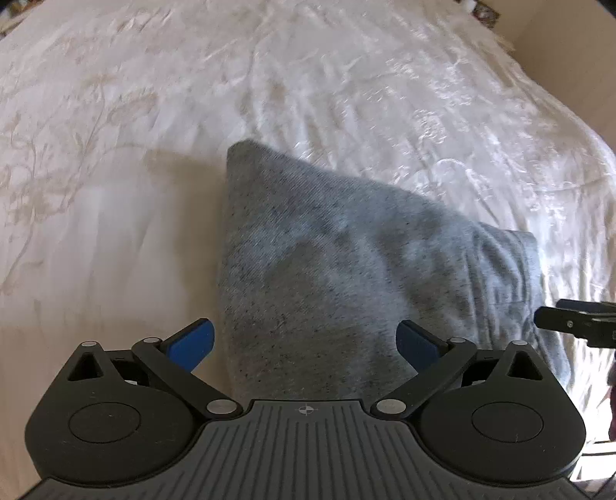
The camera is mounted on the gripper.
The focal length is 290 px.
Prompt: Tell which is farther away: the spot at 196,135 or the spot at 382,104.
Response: spot at 382,104

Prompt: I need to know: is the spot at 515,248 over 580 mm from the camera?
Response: no

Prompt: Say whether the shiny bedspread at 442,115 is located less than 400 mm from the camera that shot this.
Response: yes

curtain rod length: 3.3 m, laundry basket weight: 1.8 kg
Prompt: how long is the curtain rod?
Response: 3.3 m

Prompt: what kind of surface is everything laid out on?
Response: it's a shiny, pale bedspread with a stitched pattern.

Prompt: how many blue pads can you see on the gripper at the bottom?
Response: there are two blue pads.

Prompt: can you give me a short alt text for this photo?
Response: robot gripper over folded grey fabric

